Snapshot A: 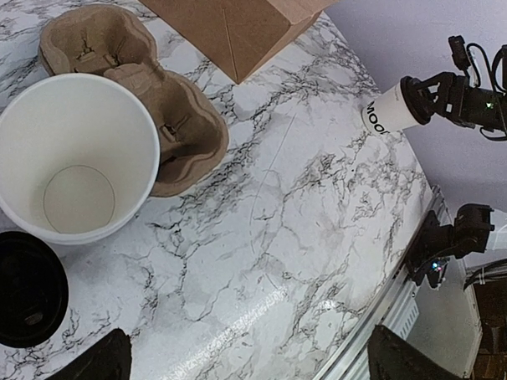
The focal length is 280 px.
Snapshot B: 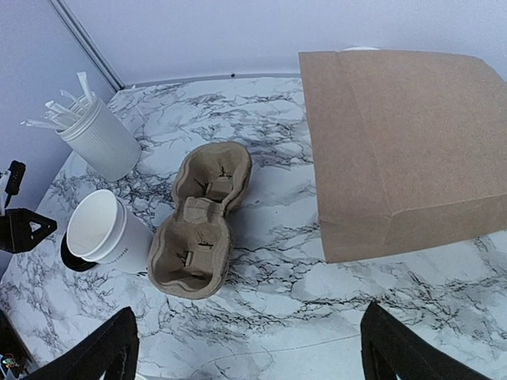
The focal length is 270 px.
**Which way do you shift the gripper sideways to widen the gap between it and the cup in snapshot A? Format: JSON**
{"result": "right"}

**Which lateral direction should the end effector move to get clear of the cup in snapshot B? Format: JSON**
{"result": "right"}

